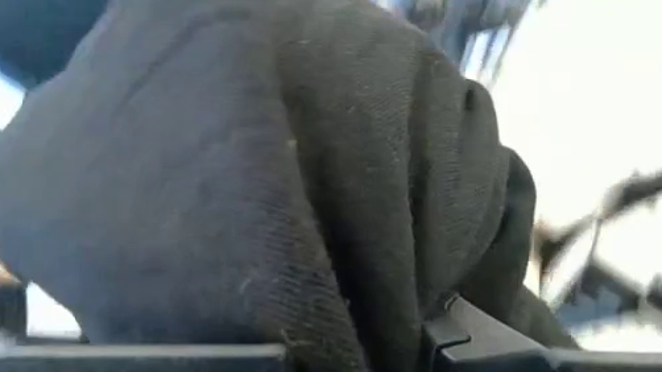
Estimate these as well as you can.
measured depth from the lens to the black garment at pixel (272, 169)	0.07m
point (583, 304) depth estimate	0.90m
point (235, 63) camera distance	0.08m
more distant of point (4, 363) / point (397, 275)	point (397, 275)
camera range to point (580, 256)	0.83m
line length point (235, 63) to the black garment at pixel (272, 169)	0.02m
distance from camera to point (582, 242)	0.82m
